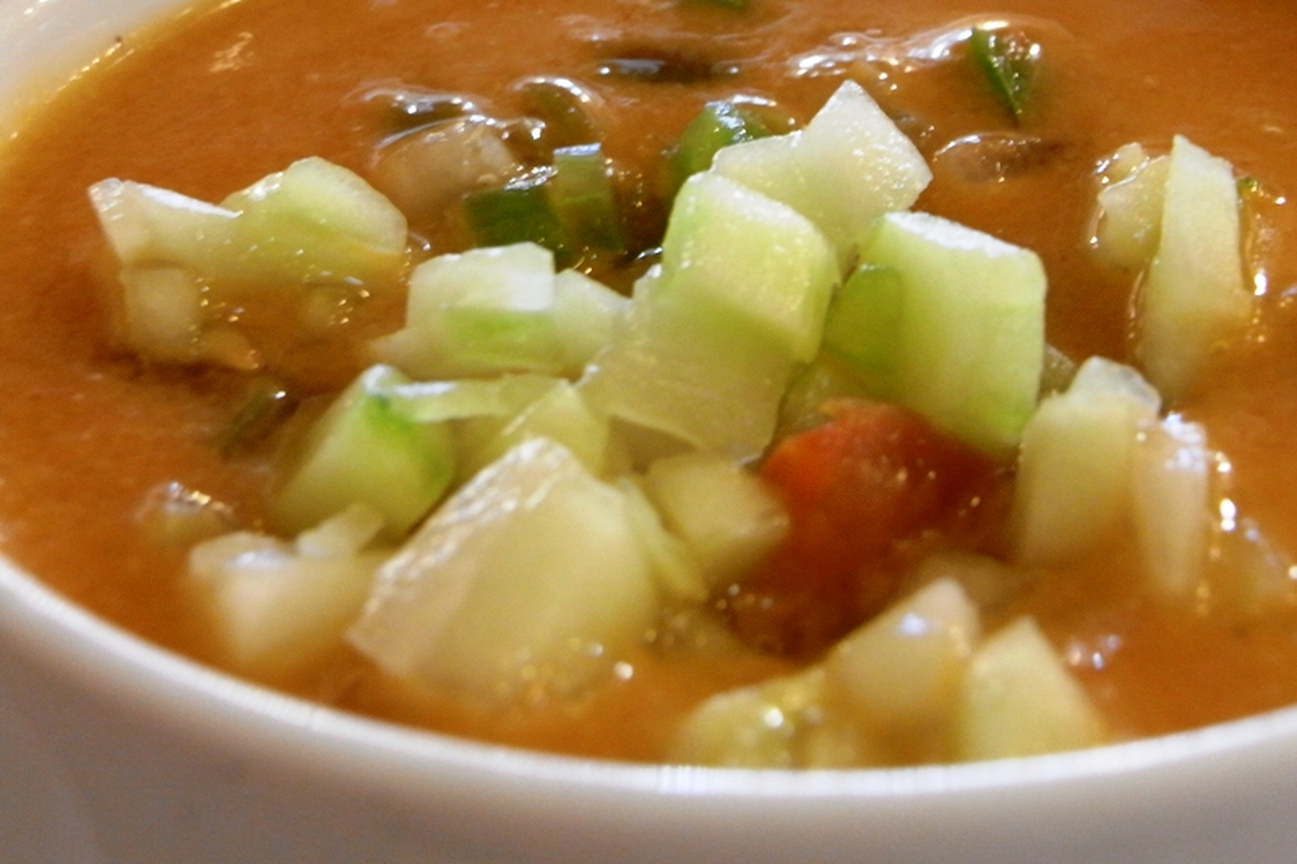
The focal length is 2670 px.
Input: In this picture, how far from the camera is the diced cucumber @ (513, 587) in cm?
Output: 13.9 cm
Input: how far the green pepper piece @ (719, 135) from the diced cucumber @ (513, 587)
Answer in cm.
Output: 5.3 cm
Input: what is distance of the red tomato piece @ (863, 521) to the camera
Answer in cm.
Output: 15.0 cm
Input: distance camera the green pepper piece @ (719, 135)
Answer in cm.
Output: 18.4 cm
Input: Depth reading at point (274, 101) in cm?
Output: 20.0 cm
